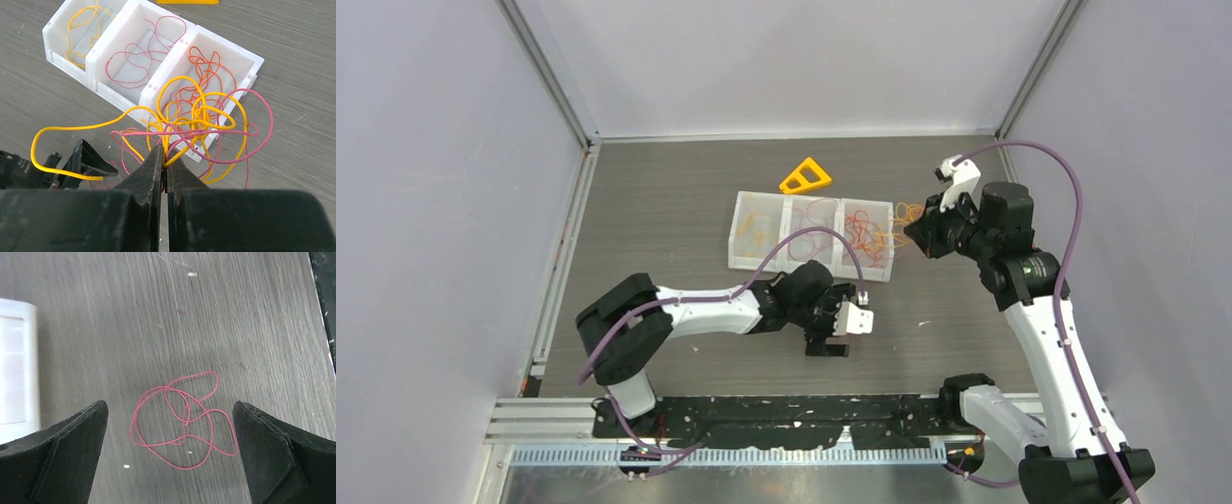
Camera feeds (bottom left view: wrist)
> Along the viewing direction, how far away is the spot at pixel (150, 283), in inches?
8.4 in
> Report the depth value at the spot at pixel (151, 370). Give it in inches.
8.3 in
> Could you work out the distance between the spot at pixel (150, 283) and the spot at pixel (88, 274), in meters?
0.066 m
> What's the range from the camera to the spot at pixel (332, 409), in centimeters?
17.4 cm
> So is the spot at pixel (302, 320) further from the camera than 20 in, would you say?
No
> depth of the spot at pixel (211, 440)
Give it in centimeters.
19.6 cm
